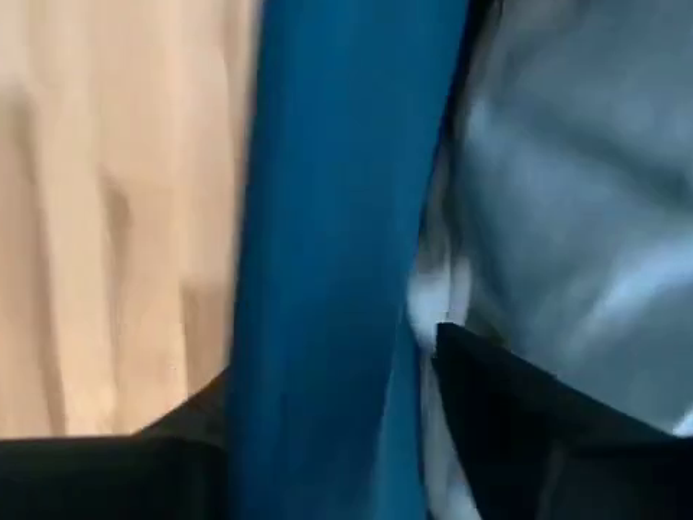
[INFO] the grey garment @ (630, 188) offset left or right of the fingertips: 0.068 m right
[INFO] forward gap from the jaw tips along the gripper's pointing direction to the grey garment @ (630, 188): 0.027 m
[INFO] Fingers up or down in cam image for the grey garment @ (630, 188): up
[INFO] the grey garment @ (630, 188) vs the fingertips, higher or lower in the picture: higher
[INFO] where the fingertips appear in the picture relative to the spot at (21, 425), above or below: above
